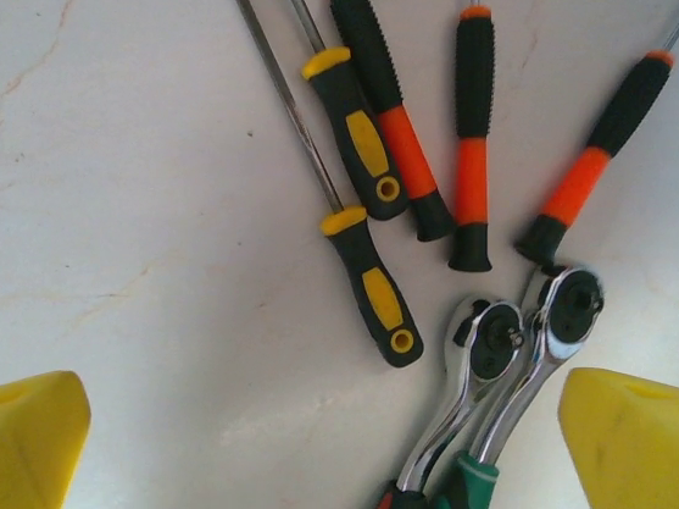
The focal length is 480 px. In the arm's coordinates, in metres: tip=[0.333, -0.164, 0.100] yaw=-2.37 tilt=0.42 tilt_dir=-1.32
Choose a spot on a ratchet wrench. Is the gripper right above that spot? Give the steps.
Ratchet wrench: at (483, 339)
Where the gripper would land: (273, 295)
Offset right in the picture ≈ 0.074 m
Offset up in the picture ≈ -0.017 m
Picture right, in the arm's axes = (cos(yaw), sin(yaw)) = (cos(-2.37), sin(-2.37)) = (-0.717, -0.697)
Picture up, in the arm's axes = (-sin(yaw), cos(yaw)) = (0.697, -0.717)
Move = offset right × picture right + offset up × picture up = 0.074 × (-0.717, -0.697) + (-0.017) × (0.697, -0.717) = (-0.065, -0.039) m
Goal = tip + move = (0.333, -0.164) + (-0.065, -0.039) = (0.268, -0.203) m
Length of the move = √((-0.065)² + (-0.039)²) = 0.076 m
Lined up (within 0.02 m)? 0.076 ≥ 0.02, so no
